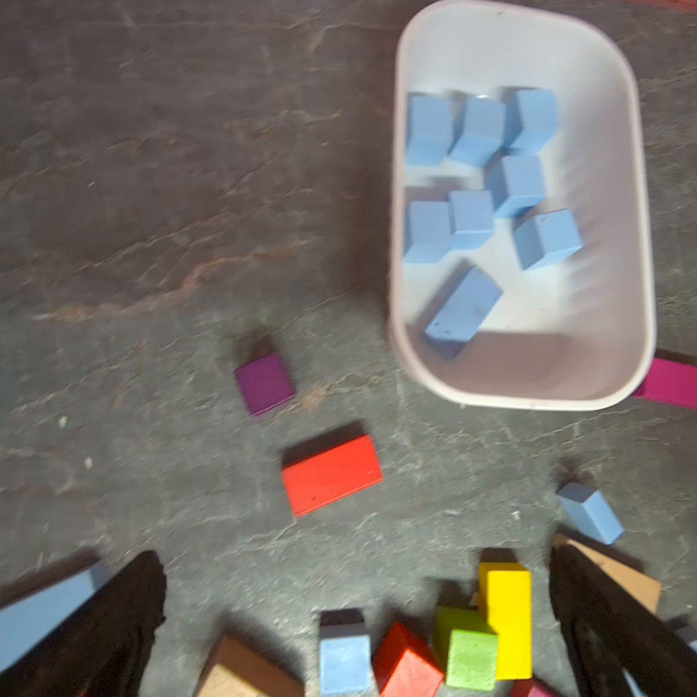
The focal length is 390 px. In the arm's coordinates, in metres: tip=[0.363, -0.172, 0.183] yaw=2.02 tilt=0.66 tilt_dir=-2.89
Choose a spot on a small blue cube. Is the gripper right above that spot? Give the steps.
Small blue cube: pixel (545, 238)
Going straight down, the gripper lands at: (321, 478)
Error right in the picture ≈ 0.156 m
Error up in the picture ≈ 0.150 m
Picture right, in the arm's axes = (cos(yaw), sin(yaw)) = (cos(2.02), sin(2.02)) = (-0.434, 0.901)
Picture up, in the arm's axes = (-sin(yaw), cos(yaw)) = (-0.901, -0.434)
Move = error right · picture right + error up · picture up = 0.156 · (-0.434, 0.901) + 0.150 · (-0.901, -0.434) = (-0.203, 0.075) m
Target = tip + move = (0.363, -0.172) + (-0.203, 0.075) = (0.160, -0.097) m
Distance to move = √((-0.203)² + 0.075²) = 0.216 m
Lined up (within 0.02 m)? 0.216 ≥ 0.02, so no
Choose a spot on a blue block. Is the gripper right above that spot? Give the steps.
Blue block: pixel (514, 178)
Going straight down, the gripper lands at: (321, 478)
Error right in the picture ≈ 0.135 m
Error up in the picture ≈ 0.192 m
Picture right, in the arm's axes = (cos(yaw), sin(yaw)) = (cos(2.02), sin(2.02)) = (-0.434, 0.901)
Picture up, in the arm's axes = (-sin(yaw), cos(yaw)) = (-0.901, -0.434)
Move = error right · picture right + error up · picture up = 0.135 · (-0.434, 0.901) + 0.192 · (-0.901, -0.434) = (-0.232, 0.038) m
Target = tip + move = (0.363, -0.172) + (-0.232, 0.038) = (0.131, -0.134) m
Distance to move = √((-0.232)² + 0.038²) = 0.235 m
Lined up (within 0.02 m)? 0.235 ≥ 0.02, so no
